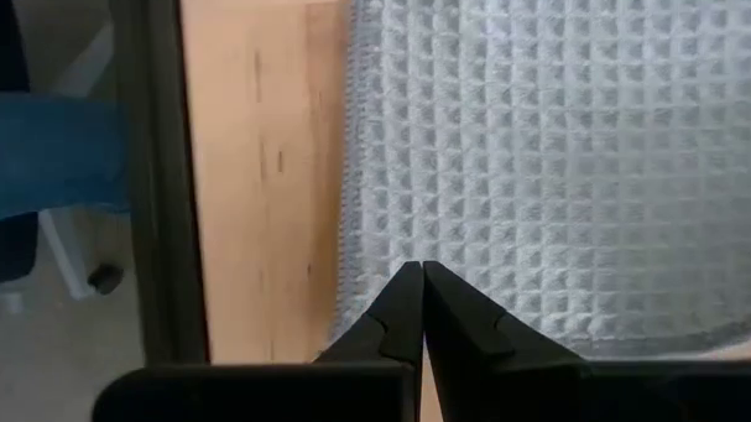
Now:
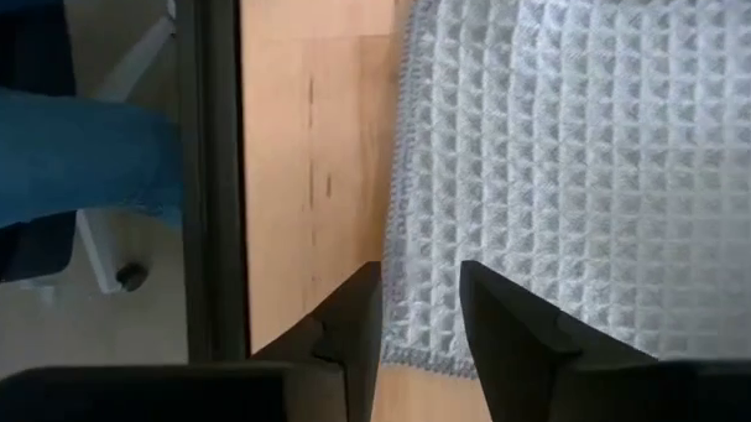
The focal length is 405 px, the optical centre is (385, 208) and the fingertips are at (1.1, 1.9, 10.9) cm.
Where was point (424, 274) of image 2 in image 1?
[381, 248]
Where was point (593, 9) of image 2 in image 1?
out of view
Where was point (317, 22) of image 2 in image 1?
out of view
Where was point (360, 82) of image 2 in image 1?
[308, 51]
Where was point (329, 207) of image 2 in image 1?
[282, 183]
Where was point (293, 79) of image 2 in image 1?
[239, 51]
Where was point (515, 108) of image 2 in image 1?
[466, 73]
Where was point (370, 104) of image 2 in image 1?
[319, 74]
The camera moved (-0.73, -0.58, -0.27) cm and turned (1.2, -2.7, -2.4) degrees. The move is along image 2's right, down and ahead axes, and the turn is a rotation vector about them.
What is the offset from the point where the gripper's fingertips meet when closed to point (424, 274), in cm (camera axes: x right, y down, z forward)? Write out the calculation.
Same point in image 1: (381, 248)
Lens distortion: small
Without the rotation = (381, 248) rotated by (-1.2, 2.7, 2.4) degrees = (398, 257)
Shift in x = 398 - 424 = -26 px
Pixels from centre = 398 - 385 = 13 px
Depth = (focal length * move right - pixels from centre * move ahead) / shift = (405 * (-0.73) - 13 * (-0.27)) / (-26) = (-295.65 - (-3.51)) / (-26) = -292.14 / (-26) = 11.2 cm
Right of the camera = (x - centre x) * depth / focal length = (424 - 385) * 11.2 / 405 = 1.1 cm
Down from the camera = (y - centre y) * depth / focal length = (274 - 208) * 11.2 / 405 = 1.8 cm
Offset = (right, down, depth) - fingertips = (1.1, 1.8, 11.2) - (1.1, 1.9, 10.9) = (0.0, -0.1, 0.3) cm
Would the fingertips close on that exact spot? yes
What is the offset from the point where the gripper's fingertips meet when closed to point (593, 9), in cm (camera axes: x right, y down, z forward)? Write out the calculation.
Same point in image 1: out of view, so can't triangulate
Depth by eye ≈ 11.5 cm
Right of the camera = (x - centre x) * depth / focal length = (593 - 385) * 11.5 / 405 = 5.9 cm
Down from the camera = (y - centre y) * depth / focal length = (9 - 208) * 11.5 / 405 = -5.7 cm
Offset = (right, down, depth) - fingertips = (5.9, -5.7, 11.5) - (1.1, 1.9, 10.9) = (4.8, -7.6, 0.6) cm
Would the fingertips close on that exact spot? no
